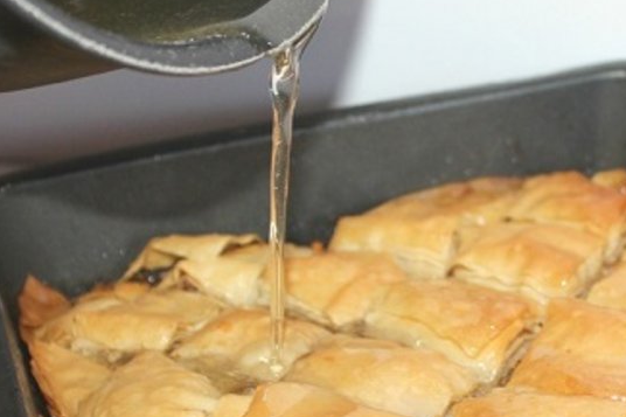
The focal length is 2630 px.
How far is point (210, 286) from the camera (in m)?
0.679
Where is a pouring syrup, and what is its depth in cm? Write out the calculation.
Position in the image: (282, 180)
Edges: (271, 374), (289, 43)
Size in pixels = √((289 − 271)² + (374 − 43)²) = 331 px
True size ≈ 8.0 cm
Distance = focal length × true size ÷ size in pixels = 2630 × 8.0 ÷ 331 = 63.6 cm
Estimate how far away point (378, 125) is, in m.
0.702
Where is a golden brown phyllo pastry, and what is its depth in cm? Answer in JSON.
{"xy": [429, 384], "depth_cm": 63.1}
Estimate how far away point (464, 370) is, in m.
0.643
